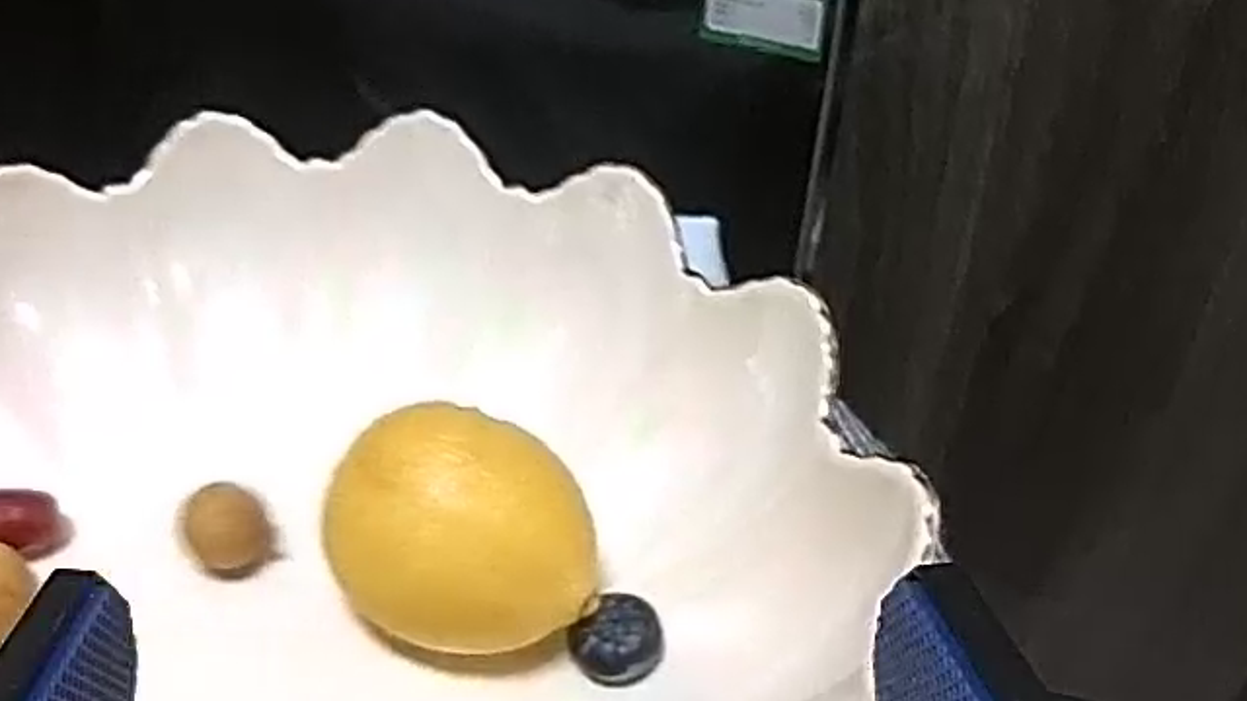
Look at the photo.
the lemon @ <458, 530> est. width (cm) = 5.9
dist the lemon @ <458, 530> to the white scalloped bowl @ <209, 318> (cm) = 12.1
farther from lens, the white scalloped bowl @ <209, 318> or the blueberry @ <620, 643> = white scalloped bowl
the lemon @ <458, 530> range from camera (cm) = 24.4
